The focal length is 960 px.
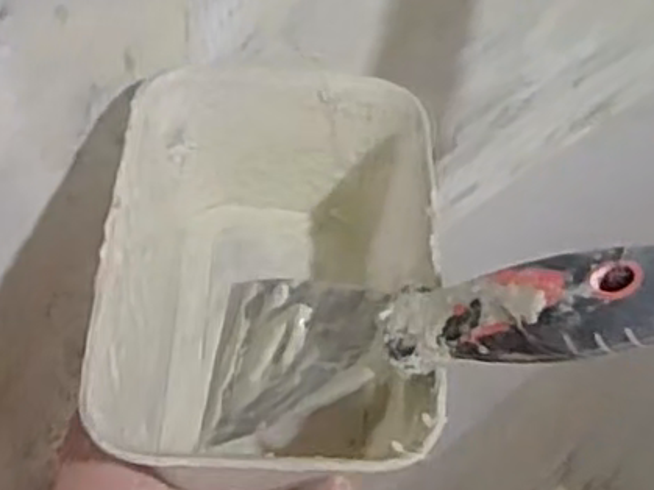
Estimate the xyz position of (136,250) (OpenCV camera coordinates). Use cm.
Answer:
(-7.2, 0.2, 37.0)

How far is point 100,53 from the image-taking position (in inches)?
15.55

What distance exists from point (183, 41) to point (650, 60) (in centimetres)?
55.0

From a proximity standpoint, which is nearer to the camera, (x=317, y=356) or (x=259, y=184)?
(x=317, y=356)

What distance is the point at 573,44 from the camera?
0.71 m

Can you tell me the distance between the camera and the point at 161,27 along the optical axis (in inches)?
16.16

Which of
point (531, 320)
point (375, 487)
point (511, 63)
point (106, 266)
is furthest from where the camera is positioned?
point (375, 487)

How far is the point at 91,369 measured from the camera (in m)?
0.32

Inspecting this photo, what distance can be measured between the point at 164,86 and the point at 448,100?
0.866 feet

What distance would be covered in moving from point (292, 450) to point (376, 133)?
5.41 inches

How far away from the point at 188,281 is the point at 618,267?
0.699 ft

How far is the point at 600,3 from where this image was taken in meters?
0.70

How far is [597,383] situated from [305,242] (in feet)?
4.61

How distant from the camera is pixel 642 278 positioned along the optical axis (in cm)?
26.8

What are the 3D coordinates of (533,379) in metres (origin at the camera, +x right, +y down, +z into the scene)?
(0.382, 0.250, 1.765)

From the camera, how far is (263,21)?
1.482ft

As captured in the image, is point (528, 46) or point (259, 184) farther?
point (528, 46)

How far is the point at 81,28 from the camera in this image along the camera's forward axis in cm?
38.1

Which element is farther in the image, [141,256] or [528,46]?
[528,46]

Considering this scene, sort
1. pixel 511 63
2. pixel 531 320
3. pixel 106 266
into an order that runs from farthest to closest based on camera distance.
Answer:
pixel 511 63, pixel 106 266, pixel 531 320

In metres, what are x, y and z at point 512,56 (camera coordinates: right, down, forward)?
(0.128, -0.129, 0.657)

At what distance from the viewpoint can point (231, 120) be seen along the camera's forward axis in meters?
0.42

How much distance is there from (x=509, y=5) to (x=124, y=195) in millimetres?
339
